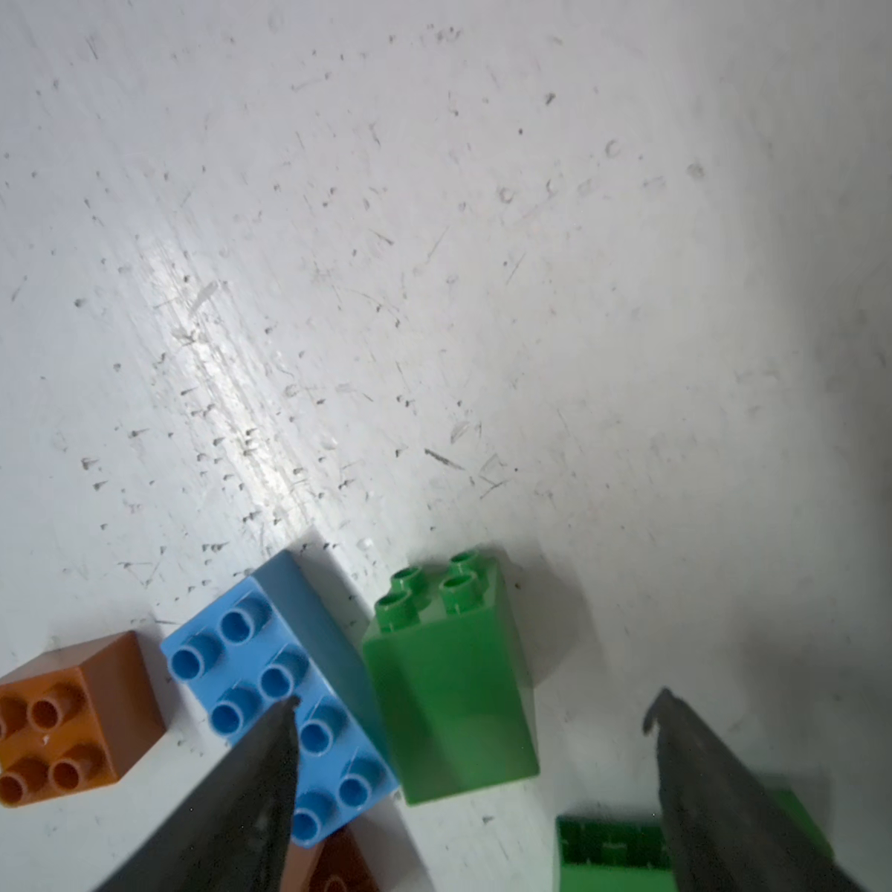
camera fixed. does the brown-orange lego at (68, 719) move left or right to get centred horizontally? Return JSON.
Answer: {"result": "right"}
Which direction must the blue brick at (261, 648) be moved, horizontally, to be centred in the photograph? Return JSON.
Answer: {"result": "right"}
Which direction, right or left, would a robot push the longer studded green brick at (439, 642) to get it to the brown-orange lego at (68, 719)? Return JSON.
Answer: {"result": "left"}
